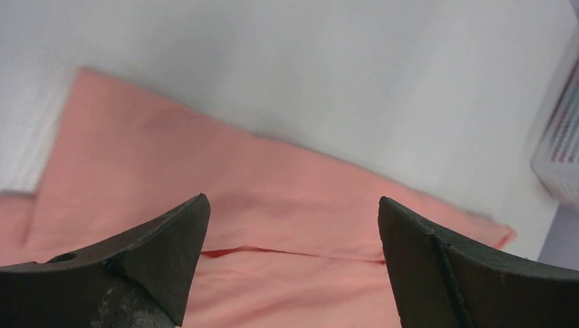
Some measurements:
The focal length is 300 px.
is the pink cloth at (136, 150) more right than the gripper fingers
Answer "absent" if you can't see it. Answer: no
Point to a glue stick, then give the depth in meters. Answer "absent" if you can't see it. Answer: absent
